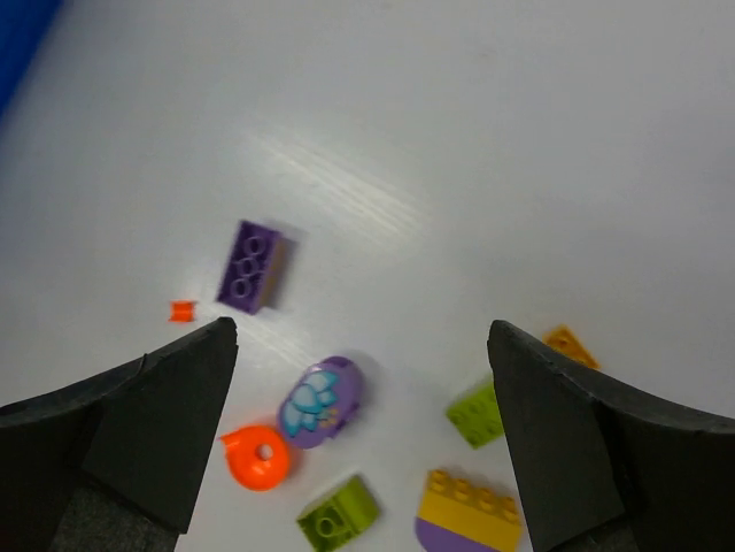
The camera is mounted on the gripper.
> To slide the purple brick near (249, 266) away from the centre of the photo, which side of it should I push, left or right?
Right.
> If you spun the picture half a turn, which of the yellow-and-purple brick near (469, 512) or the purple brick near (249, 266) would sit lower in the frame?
The purple brick.
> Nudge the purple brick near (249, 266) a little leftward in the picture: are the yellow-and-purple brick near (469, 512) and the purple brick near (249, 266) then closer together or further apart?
Further apart.
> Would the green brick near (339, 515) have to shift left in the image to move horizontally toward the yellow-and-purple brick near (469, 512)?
No.
